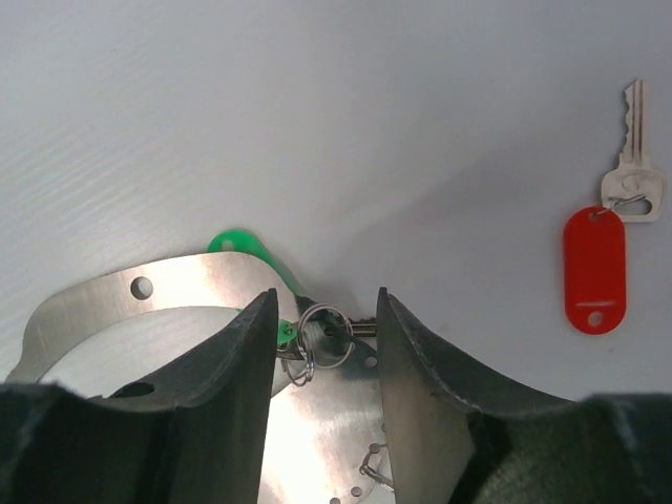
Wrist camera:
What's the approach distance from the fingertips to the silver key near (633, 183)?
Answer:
The approach depth from the fingertips to the silver key near (633, 183) is about 1.9 inches.
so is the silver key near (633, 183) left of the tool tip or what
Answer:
No.
